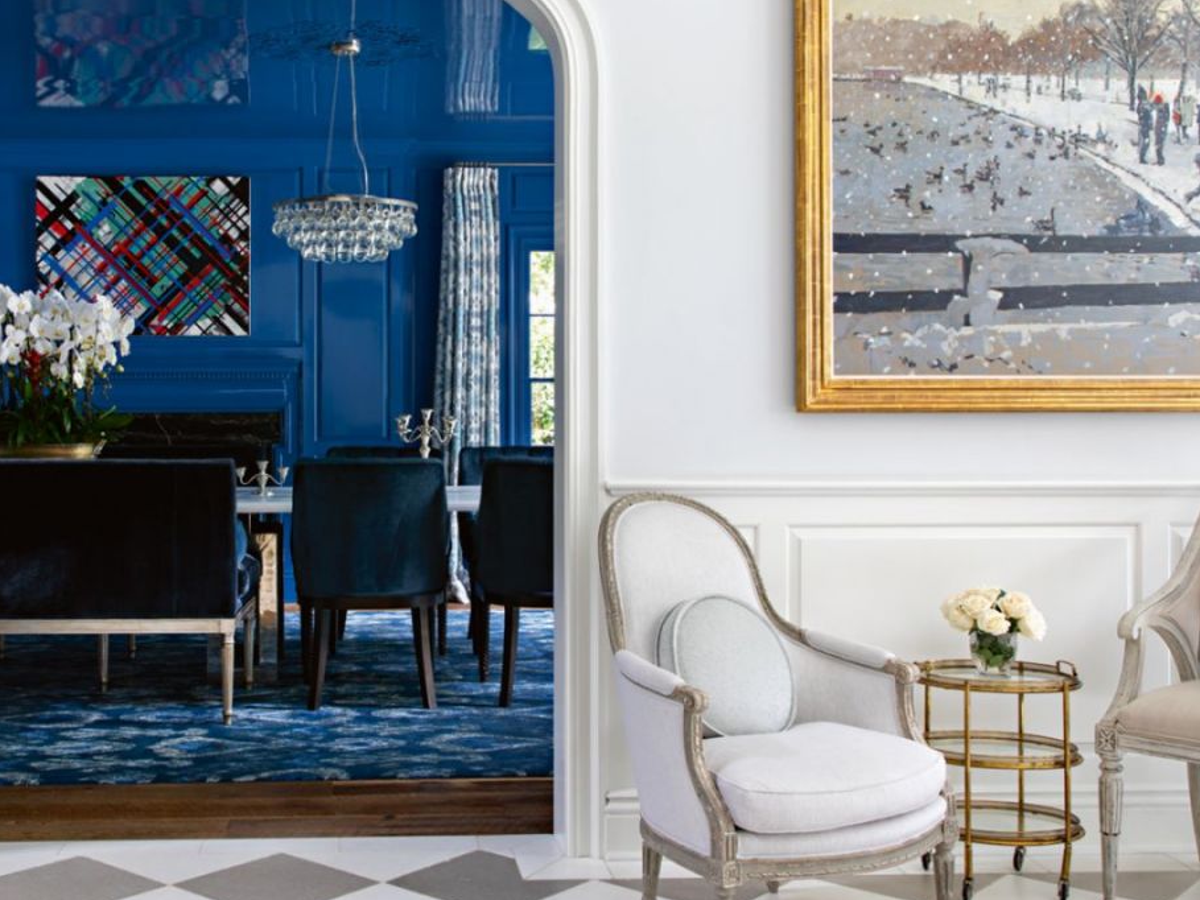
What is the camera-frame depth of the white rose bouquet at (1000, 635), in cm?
327.3
